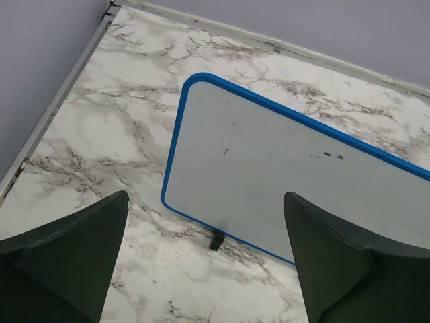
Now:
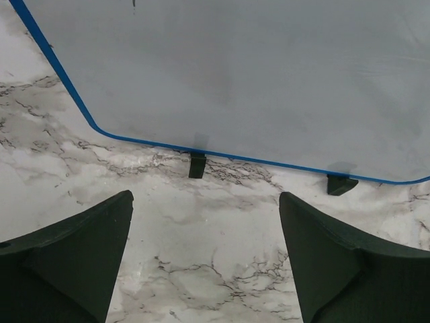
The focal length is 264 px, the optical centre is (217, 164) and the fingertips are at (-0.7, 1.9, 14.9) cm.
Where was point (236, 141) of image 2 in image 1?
[247, 230]
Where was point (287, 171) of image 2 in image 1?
[275, 261]
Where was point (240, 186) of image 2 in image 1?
[241, 264]
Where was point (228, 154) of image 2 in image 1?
[239, 238]
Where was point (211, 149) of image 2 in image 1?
[229, 232]
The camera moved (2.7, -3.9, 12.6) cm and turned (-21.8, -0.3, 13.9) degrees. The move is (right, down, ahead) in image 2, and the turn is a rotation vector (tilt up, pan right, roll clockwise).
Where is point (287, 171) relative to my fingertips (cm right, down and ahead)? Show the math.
Match in image 1: (275, 261)
Lens distortion: small
With the camera's turn undone = (275, 261) rotated by (21.8, 0.3, -13.9) degrees = (282, 142)
Shift in y = 142 − 171 = -29 px
Pixels from centre = 142 − 164 = -22 px
Depth = (focal length × move down − pixels from centre × move ahead) / shift = (264 × (-3.9) − (-22) × 12.6) / (-29) = (-1029.6 − (-277.2)) / (-29) = -752.4 / (-29) = 25.9 cm
Right of the camera = (x − centre x) × depth / focal length = (287 − 217) × 25.9 / 264 = 6.9 cm
Down from the camera = (y − centre y) × depth / focal length = (171 − 164) × 25.9 / 264 = 0.7 cm
From the fingertips = (right, down, depth) − fingertips = (6.9, 0.7, 25.9) − (-0.7, 1.9, 14.9) = (7.6, -1.2, 11.0) cm
Between the fingers? no
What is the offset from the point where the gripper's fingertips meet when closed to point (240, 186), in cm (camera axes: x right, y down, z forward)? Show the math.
Match in image 1: (241, 264)
Lens distortion: small
With the camera's turn undone = (241, 264) rotated by (21.8, 0.3, -13.9) degrees = (251, 152)
Shift in y = 152 − 186 = -34 px
Pixels from centre = 152 − 164 = -12 px
Depth = (focal length × move down − pixels from centre × move ahead) / shift = (264 × (-3.9) − (-12) × 12.6) / (-34) = (-1029.6 − (-151.2)) / (-34) = -878.4 / (-34) = 25.8 cm
Right of the camera = (x − centre x) × depth / focal length = (240 − 217) × 25.8 / 264 = 2.2 cm
Down from the camera = (y − centre y) × depth / focal length = (186 − 164) × 25.8 / 264 = 2.1 cm
From the fingertips = (right, down, depth) − fingertips = (2.2, 2.1, 25.8) − (-0.7, 1.9, 14.9) = (2.9, 0.2, 10.9) cm
Between the fingers? no
